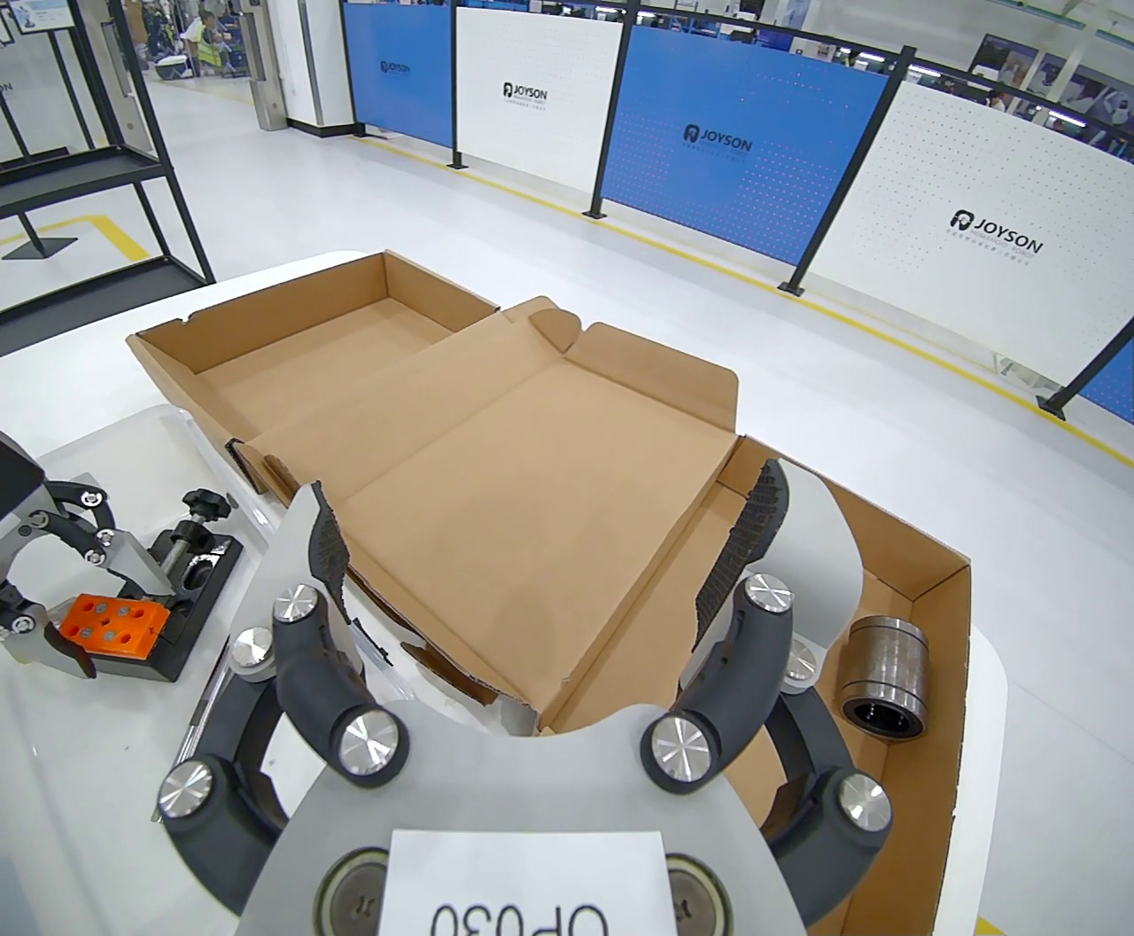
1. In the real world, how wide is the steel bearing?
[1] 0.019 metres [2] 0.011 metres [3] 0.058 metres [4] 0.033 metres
3
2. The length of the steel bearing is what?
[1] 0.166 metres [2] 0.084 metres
2
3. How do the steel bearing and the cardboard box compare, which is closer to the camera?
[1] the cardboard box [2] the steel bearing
2
